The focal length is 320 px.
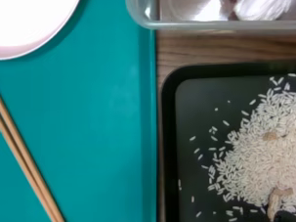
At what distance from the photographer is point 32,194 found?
331 mm

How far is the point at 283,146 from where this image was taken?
0.293 m

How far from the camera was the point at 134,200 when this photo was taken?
317mm

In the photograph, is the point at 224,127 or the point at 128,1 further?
the point at 224,127

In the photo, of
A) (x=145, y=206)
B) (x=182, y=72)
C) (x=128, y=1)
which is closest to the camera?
(x=128, y=1)

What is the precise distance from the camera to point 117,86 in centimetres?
31.3

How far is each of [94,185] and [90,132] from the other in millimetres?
54

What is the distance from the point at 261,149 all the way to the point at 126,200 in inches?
5.39

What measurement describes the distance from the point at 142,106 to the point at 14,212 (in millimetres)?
184

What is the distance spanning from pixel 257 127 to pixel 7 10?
0.274 meters

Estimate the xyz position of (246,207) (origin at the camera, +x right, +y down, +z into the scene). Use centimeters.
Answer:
(9.1, 9.0, 30.4)

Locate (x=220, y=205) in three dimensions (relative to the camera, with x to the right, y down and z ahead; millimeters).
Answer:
(67, 90, 307)

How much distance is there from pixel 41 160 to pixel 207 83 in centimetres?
18.7

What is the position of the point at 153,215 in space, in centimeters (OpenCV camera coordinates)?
(0.5, 9.8, 29.9)

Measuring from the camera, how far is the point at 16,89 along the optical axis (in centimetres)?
32.7

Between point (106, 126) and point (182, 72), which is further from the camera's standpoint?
point (106, 126)

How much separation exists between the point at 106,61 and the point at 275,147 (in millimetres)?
175

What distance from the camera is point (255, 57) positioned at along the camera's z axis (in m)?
0.298

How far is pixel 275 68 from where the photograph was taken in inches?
11.41

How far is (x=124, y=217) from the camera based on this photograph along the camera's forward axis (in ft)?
1.048

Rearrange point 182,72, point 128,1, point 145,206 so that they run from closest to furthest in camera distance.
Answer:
point 128,1, point 182,72, point 145,206

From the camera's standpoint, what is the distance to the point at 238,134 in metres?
0.301

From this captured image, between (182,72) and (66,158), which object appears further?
(66,158)
